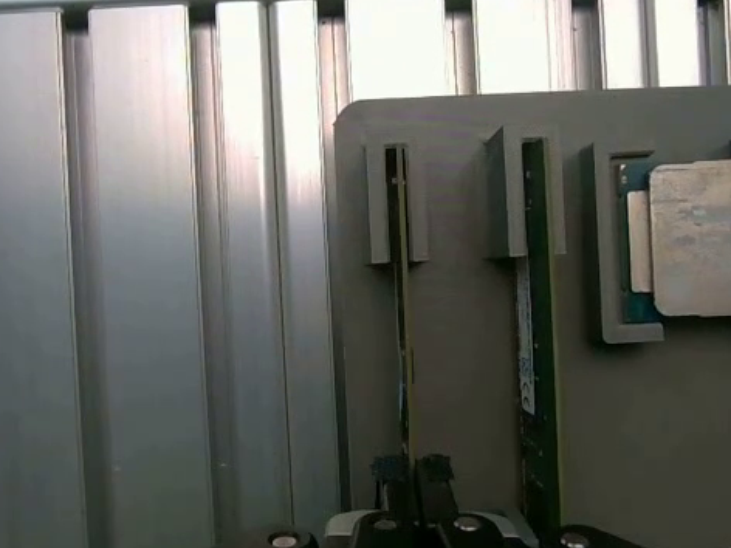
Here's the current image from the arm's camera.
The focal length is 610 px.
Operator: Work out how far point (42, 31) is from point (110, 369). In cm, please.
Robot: 10.8 cm
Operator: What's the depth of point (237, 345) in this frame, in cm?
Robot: 19.0 cm
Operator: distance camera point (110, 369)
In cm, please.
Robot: 19.0 cm
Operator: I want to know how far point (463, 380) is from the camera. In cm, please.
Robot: 18.2 cm
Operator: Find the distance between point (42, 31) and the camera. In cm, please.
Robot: 18.9 cm
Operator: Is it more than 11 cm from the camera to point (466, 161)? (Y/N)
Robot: Y
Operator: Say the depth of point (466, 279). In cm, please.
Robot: 18.2 cm
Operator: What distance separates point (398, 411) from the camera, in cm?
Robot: 18.4 cm
